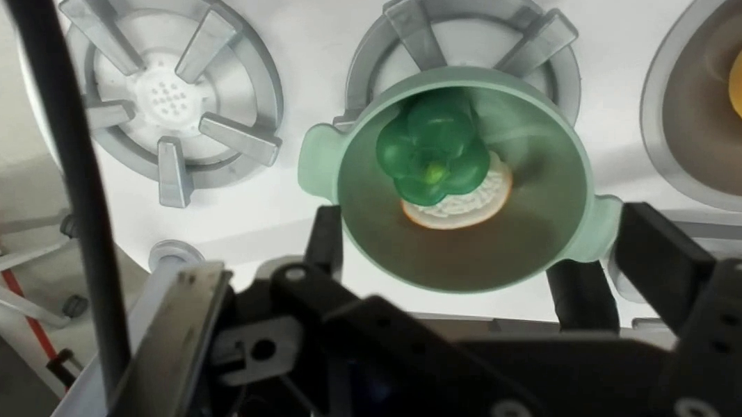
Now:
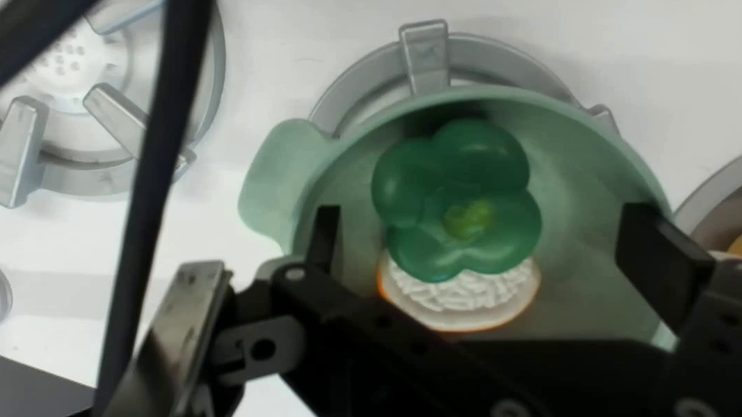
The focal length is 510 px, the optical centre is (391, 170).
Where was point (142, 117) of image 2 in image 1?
[238, 126]
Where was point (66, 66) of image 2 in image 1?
[178, 108]
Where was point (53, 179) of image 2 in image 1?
[200, 181]
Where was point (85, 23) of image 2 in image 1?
[178, 78]
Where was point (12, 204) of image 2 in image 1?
[183, 205]
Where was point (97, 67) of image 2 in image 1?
[197, 103]
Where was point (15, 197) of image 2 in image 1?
[183, 200]
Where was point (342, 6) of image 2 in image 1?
out of view
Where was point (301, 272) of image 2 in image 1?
on the gripper
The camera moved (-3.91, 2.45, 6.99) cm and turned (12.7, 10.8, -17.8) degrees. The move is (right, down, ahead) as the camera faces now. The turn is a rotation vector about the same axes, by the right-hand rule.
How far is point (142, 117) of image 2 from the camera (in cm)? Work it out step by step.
Match in image 1: (238, 126)
Lens distortion: small
With the camera's turn undone = (238, 126) rotated by (-12.7, -10.8, 17.8) degrees = (133, 175)
Disparity in y = 175 - 117 = 58 px
Pixels from centre = 175 - 170 = 5 px
Depth = (focal length × move down - pixels from centre × move ahead) / disparity = (510 × 2.45 - 5 × 6.99) / 58 = (1249.5 - 34.95) / 58 = 1214.55 / 58 = 20.9 cm
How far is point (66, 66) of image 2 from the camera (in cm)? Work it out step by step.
Match in image 1: (178, 108)
Lens distortion: small
With the camera's turn undone = (178, 108) rotated by (-12.7, -10.8, 17.8) degrees = (75, 136)
Disparity in y = 136 - 66 = 70 px
Pixels from centre = 136 - 170 = -34 px
Depth = (focal length × move down - pixels from centre × move ahead) / disparity = (510 × 2.45 - (-34) × 6.99) / 70 = (1249.5 - (-237.66)) / 70 = 1487.16 / 70 = 21.2 cm
